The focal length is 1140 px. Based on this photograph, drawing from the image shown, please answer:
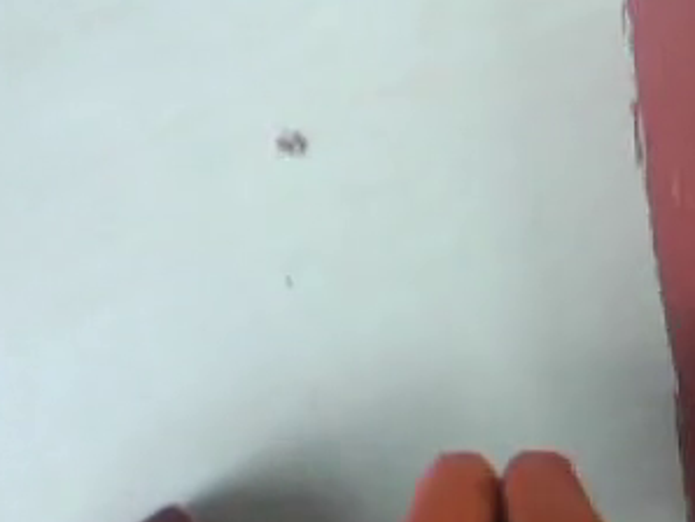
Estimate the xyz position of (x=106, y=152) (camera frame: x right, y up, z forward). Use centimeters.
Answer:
(-3.9, 1.8, 19.3)

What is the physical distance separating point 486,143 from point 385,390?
0.145ft

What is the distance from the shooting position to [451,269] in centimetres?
19.0

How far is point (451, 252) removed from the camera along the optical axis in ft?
0.623

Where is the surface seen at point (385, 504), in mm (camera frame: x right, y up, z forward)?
(6, -39, 187)

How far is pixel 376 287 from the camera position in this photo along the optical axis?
19.0 centimetres

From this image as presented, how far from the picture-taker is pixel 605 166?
0.189 meters

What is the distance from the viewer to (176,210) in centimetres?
19.2

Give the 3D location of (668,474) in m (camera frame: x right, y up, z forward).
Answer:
(0.053, -0.035, 0.186)

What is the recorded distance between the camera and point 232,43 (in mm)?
194

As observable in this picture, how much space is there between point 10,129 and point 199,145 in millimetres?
30

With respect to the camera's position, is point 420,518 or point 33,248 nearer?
point 420,518

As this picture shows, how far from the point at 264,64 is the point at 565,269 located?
0.199 feet

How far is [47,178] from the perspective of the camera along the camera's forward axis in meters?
0.193

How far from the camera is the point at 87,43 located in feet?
0.638

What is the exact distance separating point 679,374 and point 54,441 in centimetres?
9.9

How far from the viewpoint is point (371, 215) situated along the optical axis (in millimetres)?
191

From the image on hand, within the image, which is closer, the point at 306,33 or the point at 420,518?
the point at 420,518

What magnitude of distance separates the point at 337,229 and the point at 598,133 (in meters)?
0.047

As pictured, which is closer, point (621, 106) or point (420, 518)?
point (420, 518)
